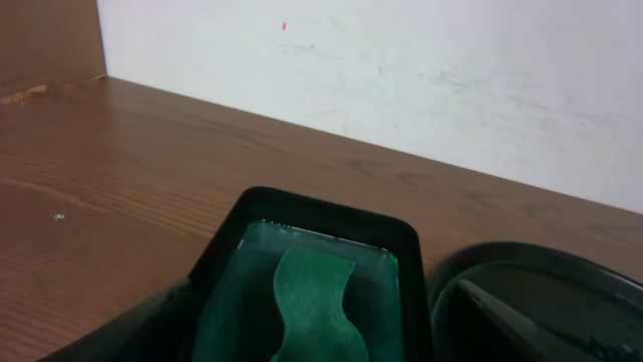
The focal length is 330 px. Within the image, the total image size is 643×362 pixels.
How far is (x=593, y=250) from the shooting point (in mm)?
453

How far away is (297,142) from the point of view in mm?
558

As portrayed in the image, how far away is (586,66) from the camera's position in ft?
1.580

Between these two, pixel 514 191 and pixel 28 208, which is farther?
pixel 514 191

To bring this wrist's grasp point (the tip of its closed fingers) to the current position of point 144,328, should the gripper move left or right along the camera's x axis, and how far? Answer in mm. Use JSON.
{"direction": "left", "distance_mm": 37}

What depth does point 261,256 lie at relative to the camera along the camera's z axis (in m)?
0.325

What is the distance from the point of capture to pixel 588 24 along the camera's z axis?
456 millimetres

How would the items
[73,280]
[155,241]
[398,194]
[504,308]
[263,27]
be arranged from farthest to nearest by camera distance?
1. [263,27]
2. [398,194]
3. [155,241]
4. [73,280]
5. [504,308]

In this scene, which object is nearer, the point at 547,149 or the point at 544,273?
the point at 544,273

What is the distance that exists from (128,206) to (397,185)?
0.357m

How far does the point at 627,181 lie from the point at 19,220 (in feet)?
2.778

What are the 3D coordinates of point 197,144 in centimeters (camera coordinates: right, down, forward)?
(-19.1, -5.5, 48.9)

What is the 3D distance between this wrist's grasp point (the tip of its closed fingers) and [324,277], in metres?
0.187

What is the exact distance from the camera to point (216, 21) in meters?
0.554

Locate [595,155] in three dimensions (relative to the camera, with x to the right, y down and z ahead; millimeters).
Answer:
(454, -43, 541)

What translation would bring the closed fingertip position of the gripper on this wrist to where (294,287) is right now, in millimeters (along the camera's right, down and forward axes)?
(-23, 53, 171)

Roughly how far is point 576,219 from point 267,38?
0.587 metres

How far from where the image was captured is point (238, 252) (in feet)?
1.058

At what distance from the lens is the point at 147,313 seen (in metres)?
0.070

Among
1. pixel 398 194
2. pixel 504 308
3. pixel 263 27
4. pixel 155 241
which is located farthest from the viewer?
pixel 263 27

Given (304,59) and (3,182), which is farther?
(304,59)

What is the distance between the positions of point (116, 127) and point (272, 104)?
25.7 centimetres

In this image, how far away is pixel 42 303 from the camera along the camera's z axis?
0.798 feet

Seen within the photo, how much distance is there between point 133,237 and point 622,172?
2.406ft

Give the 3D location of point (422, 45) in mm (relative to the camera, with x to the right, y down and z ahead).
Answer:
(153, -212, 509)

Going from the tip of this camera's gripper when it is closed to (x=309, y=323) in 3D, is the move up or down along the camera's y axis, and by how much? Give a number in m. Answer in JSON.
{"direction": "down", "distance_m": 0.071}

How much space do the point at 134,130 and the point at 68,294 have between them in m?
0.300
